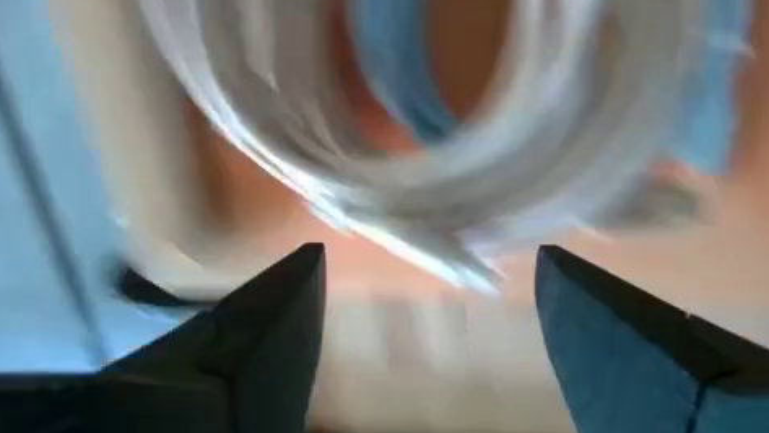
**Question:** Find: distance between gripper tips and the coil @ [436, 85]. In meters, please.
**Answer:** 0.127 metres.

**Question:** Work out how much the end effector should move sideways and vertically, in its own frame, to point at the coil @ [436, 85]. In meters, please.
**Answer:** Right: 0.009 metres and up: 0.020 metres.

